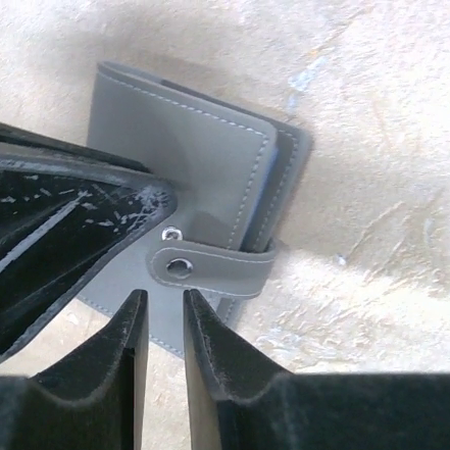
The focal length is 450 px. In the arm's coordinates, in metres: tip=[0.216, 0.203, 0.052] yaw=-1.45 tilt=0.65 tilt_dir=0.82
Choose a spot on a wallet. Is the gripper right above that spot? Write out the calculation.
Wallet: at (229, 155)
Where the gripper would land: (185, 277)
Offset right in the picture ~ 0.010 m
Offset up in the picture ~ 0.043 m
Picture right, in the arm's axes = (cos(yaw), sin(yaw)) = (cos(-1.45), sin(-1.45)) = (0.121, -0.993)
Picture up, in the arm's axes = (-sin(yaw), cos(yaw)) = (0.993, 0.121)
Move = offset right * picture right + offset up * picture up = 0.010 * (0.121, -0.993) + 0.043 * (0.993, 0.121) = (0.044, -0.005) m
Goal = tip + move = (0.216, 0.203) + (0.044, -0.005) = (0.260, 0.198) m
Distance to move = sqrt(0.044**2 + (-0.005)**2) = 0.044 m
Lined up (within 0.02 m)? 0.044 >= 0.02, so no
